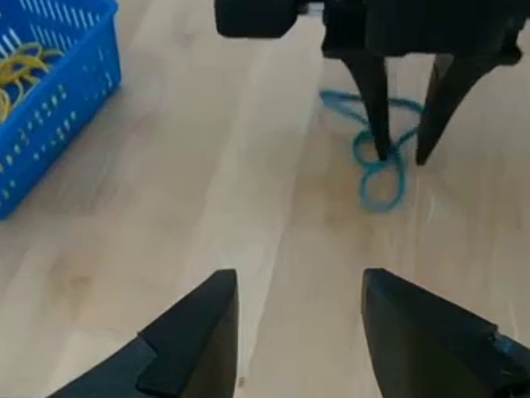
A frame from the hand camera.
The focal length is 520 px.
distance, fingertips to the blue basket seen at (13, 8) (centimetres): 33.6
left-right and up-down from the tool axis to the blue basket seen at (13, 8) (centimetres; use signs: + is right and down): -17.5, -6.7
